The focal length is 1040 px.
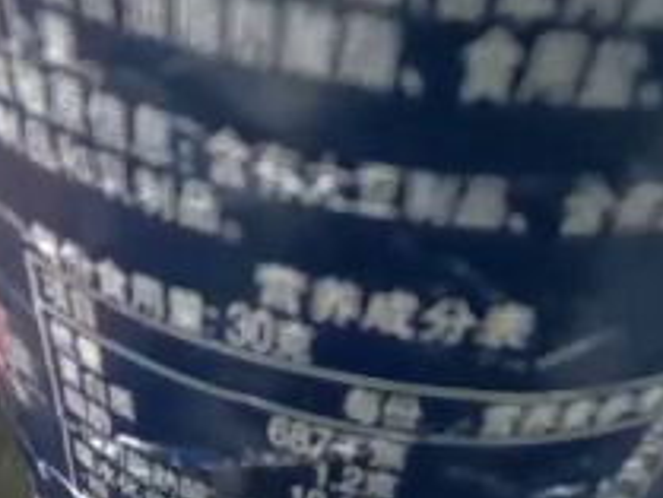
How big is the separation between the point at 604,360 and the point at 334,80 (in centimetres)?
2.1

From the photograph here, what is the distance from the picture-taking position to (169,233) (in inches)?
1.84

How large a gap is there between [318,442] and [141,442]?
11 millimetres

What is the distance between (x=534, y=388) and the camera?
52 millimetres

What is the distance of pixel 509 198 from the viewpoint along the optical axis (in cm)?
4.3

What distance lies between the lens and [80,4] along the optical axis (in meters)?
0.04

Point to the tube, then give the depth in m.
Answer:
[474,58], 0.038 m

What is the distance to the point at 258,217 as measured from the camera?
0.04 meters

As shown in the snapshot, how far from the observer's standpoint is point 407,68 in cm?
3.9

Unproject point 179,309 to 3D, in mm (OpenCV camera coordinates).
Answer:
(-7, 3, 50)

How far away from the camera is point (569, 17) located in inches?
1.47

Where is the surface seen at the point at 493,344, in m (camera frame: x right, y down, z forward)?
(0.007, 0.004, 0.050)

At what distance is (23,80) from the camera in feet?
0.14
